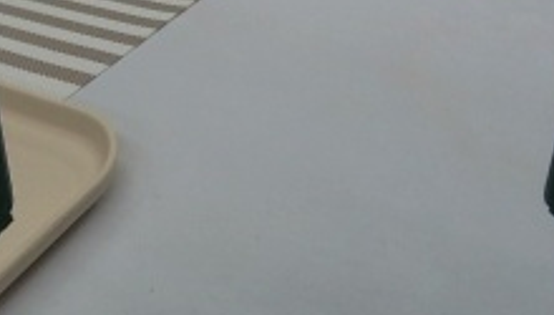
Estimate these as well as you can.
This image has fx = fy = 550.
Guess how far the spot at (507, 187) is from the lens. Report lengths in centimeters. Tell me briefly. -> The spot at (507, 187) sits 21.7 cm from the camera.
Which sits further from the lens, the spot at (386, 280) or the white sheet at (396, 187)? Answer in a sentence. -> Comparing the spot at (386, 280) and the white sheet at (396, 187), the more distant object is the white sheet at (396, 187).
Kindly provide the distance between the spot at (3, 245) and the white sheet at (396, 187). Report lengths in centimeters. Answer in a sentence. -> The distance separating the spot at (3, 245) and the white sheet at (396, 187) is roughly 14.2 cm.
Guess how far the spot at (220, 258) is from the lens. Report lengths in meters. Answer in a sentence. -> The camera sees the spot at (220, 258) at a depth of 0.183 m.
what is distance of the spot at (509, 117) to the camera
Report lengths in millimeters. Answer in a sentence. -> Measured from the camera, the spot at (509, 117) is 254 mm away.
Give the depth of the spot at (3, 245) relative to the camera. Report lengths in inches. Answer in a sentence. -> The z-distance from the camera to the spot at (3, 245) is 7.0 in.
